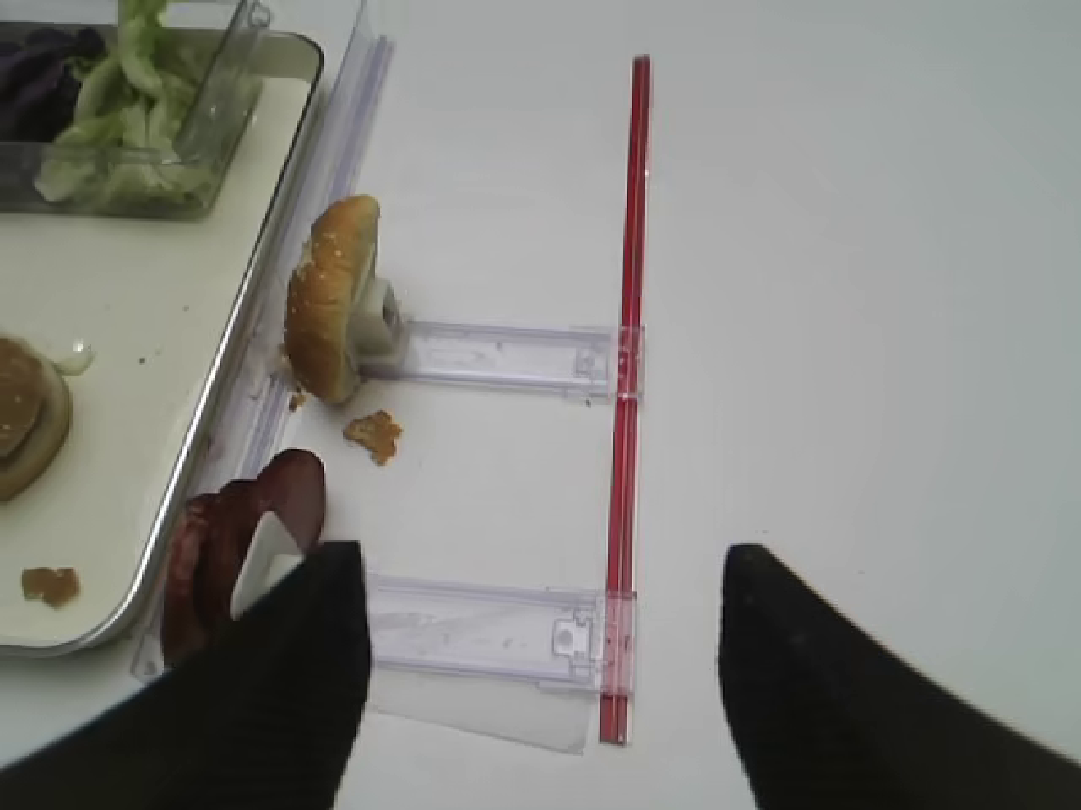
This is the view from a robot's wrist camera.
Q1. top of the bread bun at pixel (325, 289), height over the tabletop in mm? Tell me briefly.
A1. Its top is 79 millimetres up.

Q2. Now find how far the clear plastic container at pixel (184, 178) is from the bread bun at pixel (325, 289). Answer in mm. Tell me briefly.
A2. Looks like 155 millimetres.

